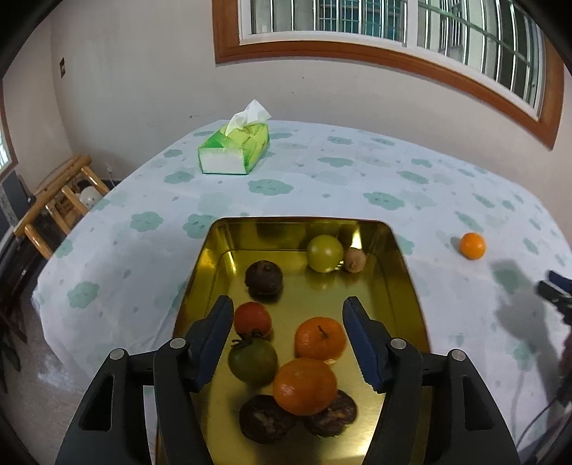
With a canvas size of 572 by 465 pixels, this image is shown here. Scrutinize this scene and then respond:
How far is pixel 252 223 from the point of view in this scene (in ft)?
0.683

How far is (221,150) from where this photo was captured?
0.334m

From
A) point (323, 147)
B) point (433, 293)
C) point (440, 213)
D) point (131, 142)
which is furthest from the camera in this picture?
point (131, 142)

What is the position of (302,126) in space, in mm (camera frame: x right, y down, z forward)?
(41, -317, 546)

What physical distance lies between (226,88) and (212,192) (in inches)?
27.97

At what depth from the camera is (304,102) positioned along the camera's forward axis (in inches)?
27.76

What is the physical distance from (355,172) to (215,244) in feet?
0.914

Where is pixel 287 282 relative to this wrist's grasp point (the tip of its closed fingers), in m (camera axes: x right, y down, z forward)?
(0.001, 0.005, 0.083)

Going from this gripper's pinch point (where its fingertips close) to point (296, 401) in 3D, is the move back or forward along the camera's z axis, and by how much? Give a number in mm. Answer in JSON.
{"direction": "back", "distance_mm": 24}

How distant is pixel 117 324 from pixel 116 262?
0.097m

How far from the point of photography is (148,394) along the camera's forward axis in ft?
0.423

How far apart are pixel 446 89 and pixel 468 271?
704 mm

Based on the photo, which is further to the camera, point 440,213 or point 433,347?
point 440,213

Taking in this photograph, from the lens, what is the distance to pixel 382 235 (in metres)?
0.207

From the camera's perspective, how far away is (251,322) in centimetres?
15.8

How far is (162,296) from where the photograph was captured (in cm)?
20.0

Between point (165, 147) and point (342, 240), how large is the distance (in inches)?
48.94

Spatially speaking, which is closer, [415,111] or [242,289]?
[242,289]

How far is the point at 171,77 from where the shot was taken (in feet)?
2.381

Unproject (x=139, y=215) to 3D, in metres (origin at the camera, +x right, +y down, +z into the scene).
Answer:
(-0.237, -0.042, 0.294)

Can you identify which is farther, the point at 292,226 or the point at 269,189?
the point at 269,189

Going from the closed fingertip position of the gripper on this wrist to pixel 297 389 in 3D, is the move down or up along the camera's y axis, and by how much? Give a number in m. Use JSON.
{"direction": "down", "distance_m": 0.053}

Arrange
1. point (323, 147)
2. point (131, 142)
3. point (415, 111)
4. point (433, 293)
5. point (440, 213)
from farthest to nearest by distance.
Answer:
point (131, 142) → point (415, 111) → point (323, 147) → point (440, 213) → point (433, 293)

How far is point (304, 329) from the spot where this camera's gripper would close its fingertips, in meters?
0.036

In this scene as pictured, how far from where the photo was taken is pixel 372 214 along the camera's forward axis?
0.286m

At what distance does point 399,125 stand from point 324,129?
1.150 feet

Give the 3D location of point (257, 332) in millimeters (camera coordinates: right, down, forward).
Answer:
(-22, 67, 154)
